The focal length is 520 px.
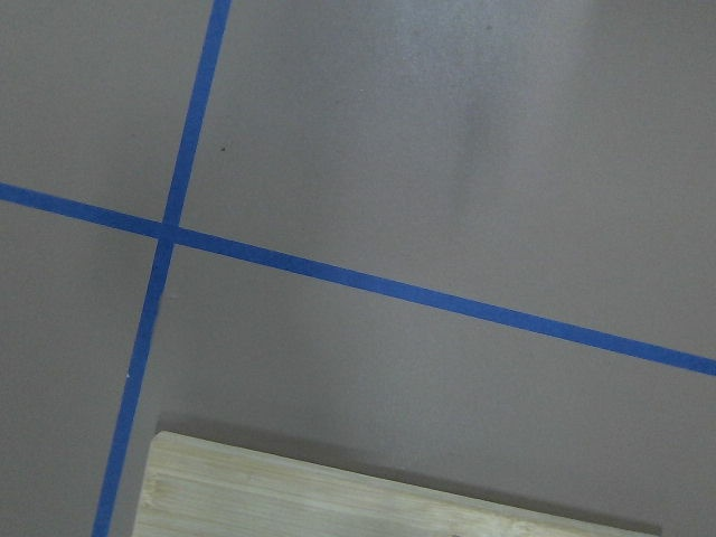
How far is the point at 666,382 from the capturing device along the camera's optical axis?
0.33 m

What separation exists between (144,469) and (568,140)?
1.088 ft

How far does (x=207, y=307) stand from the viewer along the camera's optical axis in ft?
1.04

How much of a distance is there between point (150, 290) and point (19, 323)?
0.272ft

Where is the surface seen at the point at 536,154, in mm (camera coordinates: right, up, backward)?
(108, 68, -316)

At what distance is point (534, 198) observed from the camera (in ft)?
1.04

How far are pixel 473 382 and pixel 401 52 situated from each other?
0.21 metres

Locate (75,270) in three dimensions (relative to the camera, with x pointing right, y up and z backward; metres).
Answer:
(-0.172, -0.002, -0.314)

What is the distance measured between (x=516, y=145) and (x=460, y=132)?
0.116 ft

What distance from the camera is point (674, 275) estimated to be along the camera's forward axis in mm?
322

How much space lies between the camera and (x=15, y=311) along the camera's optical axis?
31.5 centimetres

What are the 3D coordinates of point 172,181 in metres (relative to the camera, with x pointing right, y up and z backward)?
(-0.112, 0.051, -0.312)

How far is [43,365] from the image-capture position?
0.32 meters

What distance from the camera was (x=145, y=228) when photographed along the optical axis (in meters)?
0.31

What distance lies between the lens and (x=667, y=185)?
319 mm

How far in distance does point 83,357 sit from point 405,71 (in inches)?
10.35

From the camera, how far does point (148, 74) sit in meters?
0.31

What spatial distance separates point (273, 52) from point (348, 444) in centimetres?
24.4
